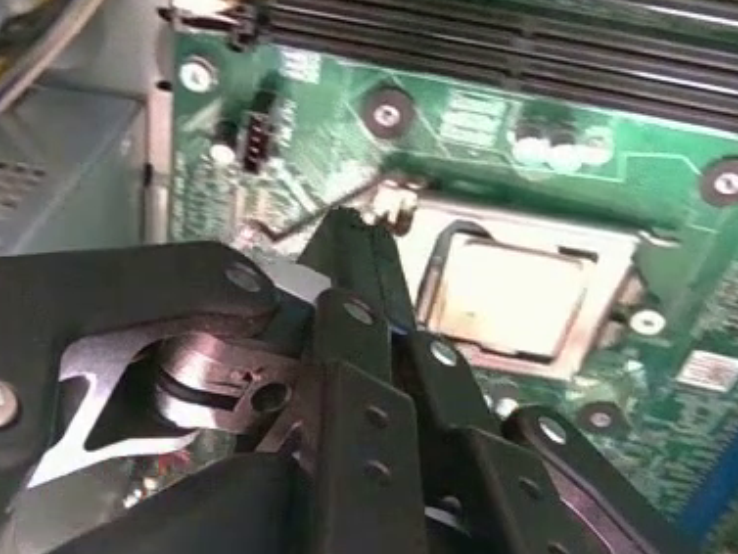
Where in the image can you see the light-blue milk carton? This photo doesn't show any light-blue milk carton.
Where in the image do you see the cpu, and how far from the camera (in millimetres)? (509,296), 193 mm
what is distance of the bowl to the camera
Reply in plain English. I'd need a view that shows the bowl, and this one doesn't.
